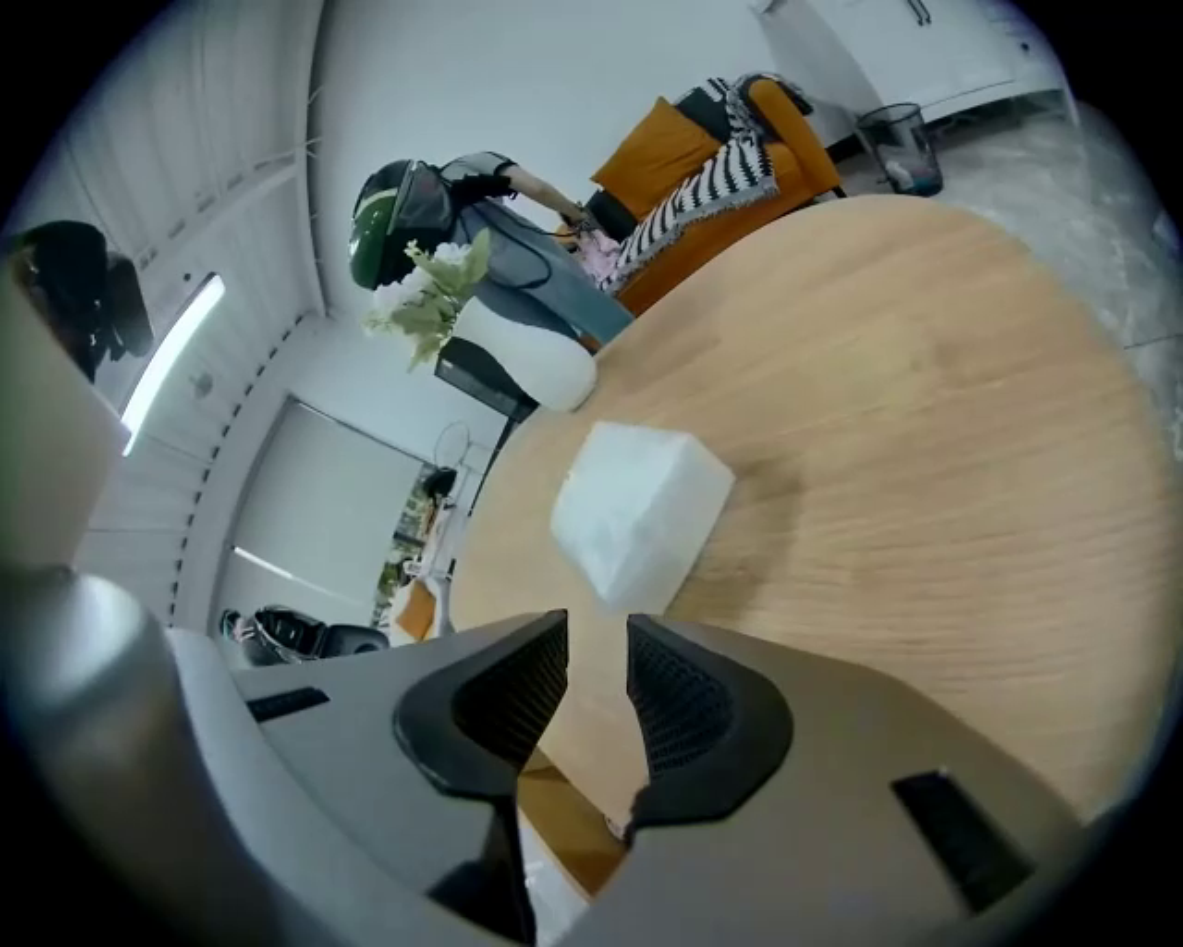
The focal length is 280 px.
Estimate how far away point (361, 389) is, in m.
2.427
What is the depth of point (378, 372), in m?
2.520
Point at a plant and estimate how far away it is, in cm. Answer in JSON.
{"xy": [420, 307], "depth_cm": 28.6}
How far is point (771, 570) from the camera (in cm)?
11.4
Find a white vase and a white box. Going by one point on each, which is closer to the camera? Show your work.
White vase: pixel (548, 363), depth: about 35.0 cm
White box: pixel (642, 494), depth: about 12.9 cm
Depths: 12.9 < 35.0
Answer: white box
